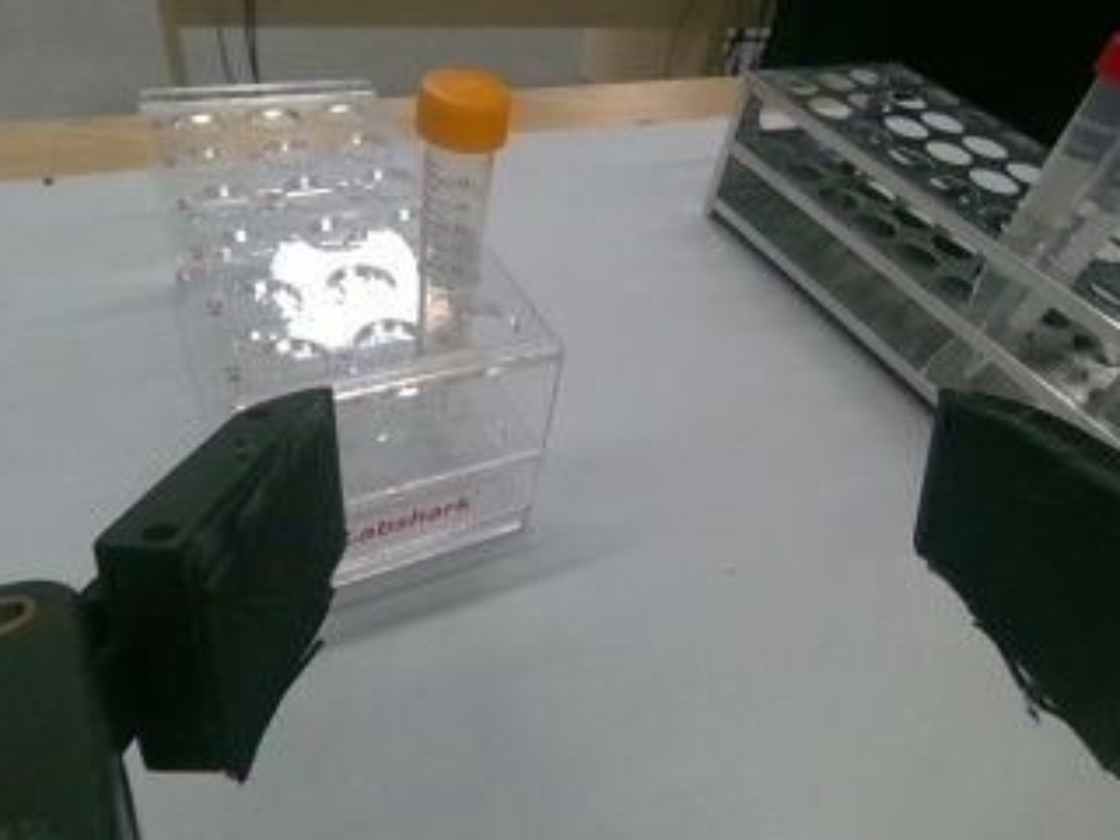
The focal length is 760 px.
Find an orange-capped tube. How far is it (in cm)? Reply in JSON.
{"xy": [463, 113], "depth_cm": 16.4}
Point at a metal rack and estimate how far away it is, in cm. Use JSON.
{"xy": [876, 173], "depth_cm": 29.7}
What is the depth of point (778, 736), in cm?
20.1
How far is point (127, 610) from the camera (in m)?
0.064
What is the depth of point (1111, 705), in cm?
7.1
